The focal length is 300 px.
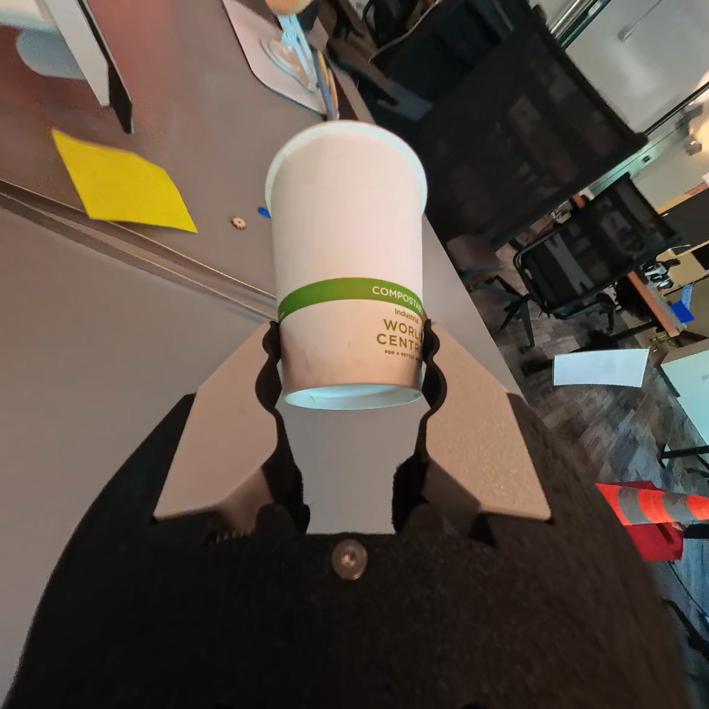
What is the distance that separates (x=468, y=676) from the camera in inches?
1.51

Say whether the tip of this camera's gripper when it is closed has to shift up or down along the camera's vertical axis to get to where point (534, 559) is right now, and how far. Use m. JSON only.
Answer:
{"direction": "down", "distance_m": 0.052}

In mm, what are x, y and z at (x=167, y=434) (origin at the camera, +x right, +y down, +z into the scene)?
(-49, 21, 77)

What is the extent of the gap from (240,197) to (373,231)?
276mm

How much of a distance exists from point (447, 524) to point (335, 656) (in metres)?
0.04

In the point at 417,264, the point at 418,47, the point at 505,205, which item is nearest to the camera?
the point at 417,264

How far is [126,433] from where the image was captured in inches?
7.16

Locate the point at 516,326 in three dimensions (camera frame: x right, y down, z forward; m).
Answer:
(1.315, -0.229, 2.410)

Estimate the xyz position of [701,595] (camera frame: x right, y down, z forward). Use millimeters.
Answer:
(2556, 1771, 2189)

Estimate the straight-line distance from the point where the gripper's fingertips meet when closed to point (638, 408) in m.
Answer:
4.67

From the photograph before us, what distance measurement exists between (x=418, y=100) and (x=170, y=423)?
1551mm

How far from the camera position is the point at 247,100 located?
1.360 ft

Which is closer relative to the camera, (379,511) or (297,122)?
(379,511)

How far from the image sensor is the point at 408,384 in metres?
0.12

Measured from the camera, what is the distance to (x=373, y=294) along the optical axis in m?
0.11

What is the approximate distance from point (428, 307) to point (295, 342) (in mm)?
365

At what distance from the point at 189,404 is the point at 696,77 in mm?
7542

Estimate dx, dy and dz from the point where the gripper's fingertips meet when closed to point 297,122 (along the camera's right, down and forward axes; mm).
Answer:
(-89, -348, 314)

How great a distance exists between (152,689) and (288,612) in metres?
0.02

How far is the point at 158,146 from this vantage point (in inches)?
11.50

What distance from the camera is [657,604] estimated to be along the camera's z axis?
0.05 m

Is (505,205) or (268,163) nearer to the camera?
(268,163)

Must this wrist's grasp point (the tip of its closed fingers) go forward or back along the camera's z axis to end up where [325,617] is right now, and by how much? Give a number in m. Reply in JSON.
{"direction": "back", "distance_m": 0.109}

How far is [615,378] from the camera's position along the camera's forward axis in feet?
5.97

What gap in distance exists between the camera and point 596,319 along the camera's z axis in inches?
157.56

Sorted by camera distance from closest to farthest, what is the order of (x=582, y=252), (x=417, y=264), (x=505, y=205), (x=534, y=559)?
(x=534, y=559) → (x=417, y=264) → (x=505, y=205) → (x=582, y=252)

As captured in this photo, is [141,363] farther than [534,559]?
Yes
